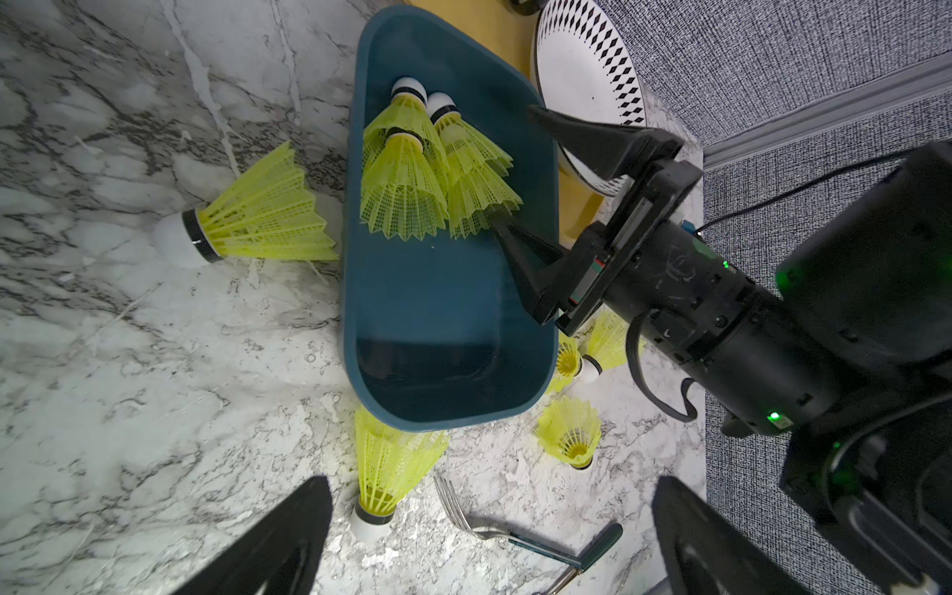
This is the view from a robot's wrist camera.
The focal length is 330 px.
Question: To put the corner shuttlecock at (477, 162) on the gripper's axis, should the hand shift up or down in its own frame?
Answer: Up

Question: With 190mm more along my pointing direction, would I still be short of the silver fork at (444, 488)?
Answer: No

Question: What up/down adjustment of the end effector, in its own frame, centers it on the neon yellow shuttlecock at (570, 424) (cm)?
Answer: 16.2cm down

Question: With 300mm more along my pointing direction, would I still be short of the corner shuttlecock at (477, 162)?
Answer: No

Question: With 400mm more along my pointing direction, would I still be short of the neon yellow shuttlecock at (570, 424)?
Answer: No

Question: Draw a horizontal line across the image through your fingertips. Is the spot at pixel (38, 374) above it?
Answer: Yes

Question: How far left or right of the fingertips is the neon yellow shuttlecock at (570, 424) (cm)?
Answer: 8.5cm to the right

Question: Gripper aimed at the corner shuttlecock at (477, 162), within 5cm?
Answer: No

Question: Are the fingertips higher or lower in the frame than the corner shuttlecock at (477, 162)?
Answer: Lower

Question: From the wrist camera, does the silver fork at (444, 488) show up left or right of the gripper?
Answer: Left

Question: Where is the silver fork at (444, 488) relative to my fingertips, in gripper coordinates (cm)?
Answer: 3.2cm to the left, then 15.4cm down, then 11.2cm forward

